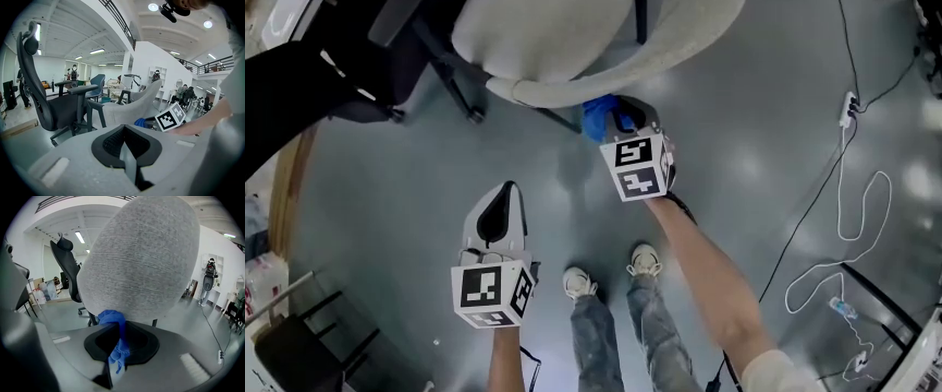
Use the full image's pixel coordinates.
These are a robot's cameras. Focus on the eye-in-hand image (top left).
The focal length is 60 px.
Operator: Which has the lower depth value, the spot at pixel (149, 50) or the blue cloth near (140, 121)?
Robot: Going with the blue cloth near (140, 121).
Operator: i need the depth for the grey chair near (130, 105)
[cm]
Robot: 23.8 cm, roughly.
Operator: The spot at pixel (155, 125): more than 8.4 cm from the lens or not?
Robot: yes
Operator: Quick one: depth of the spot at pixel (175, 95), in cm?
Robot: It's roughly 246.2 cm from the lens.
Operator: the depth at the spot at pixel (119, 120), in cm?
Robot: The depth is 24.3 cm.
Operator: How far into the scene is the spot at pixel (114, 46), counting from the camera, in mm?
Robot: The camera is 2604 mm from the spot at pixel (114, 46).
